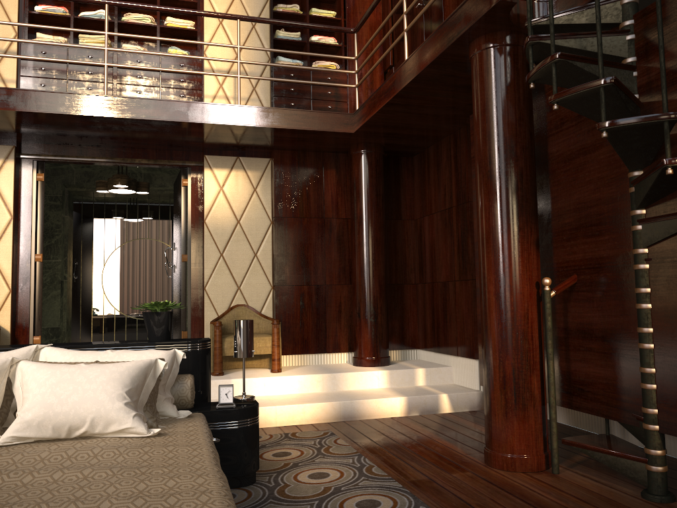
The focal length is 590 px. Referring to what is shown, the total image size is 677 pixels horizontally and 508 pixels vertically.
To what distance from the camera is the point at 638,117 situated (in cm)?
215

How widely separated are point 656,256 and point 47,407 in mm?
2403

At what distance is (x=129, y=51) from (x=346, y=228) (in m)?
2.31

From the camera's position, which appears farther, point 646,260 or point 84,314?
point 84,314

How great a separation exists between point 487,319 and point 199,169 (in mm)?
3238

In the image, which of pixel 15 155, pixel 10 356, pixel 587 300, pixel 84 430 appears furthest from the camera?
pixel 15 155

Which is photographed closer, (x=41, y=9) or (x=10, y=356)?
(x=10, y=356)

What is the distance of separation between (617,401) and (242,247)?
338 cm

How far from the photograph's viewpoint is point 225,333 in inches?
193

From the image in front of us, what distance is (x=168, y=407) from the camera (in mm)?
2413

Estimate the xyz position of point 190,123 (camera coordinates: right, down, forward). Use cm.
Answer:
(-113, -99, 445)

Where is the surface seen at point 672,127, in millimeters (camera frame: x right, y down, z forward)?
(1245, -473, 2189)

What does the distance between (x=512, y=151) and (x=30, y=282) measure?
13.0ft

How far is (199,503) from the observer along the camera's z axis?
4.51 feet

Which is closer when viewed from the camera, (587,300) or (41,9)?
(587,300)

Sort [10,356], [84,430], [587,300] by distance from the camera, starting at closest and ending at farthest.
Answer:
[84,430] < [10,356] < [587,300]

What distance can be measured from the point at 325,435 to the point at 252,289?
1.87m

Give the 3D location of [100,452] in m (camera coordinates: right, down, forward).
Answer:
(-0.73, 0.61, 1.80)

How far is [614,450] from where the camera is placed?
2595mm

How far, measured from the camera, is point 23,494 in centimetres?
146

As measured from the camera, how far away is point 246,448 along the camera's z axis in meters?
2.67

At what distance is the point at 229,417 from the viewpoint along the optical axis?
2.65m

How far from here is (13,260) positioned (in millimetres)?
4711
